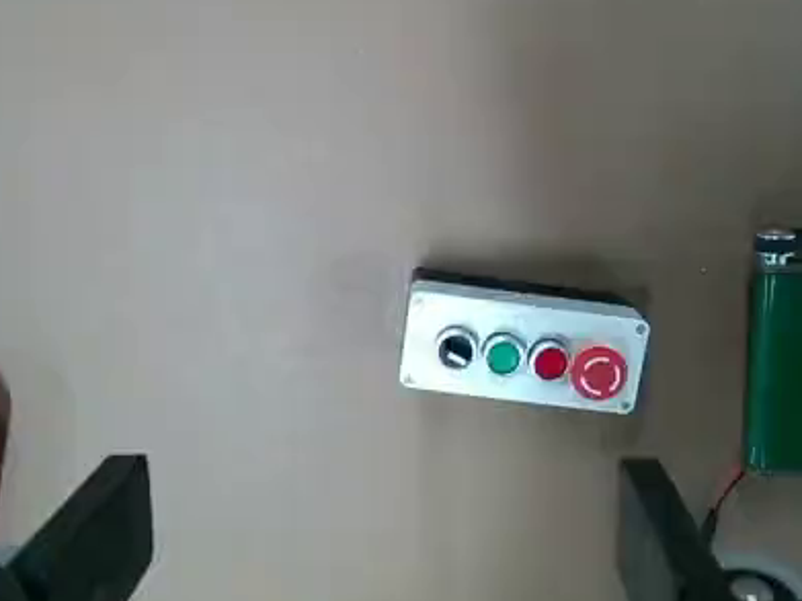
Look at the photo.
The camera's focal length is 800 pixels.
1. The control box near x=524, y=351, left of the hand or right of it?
right
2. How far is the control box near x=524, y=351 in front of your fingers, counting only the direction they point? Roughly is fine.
0.39 meters
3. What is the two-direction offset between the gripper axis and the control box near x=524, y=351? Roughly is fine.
0.07 meters right, then 0.10 meters down
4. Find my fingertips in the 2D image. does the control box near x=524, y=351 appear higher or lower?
higher
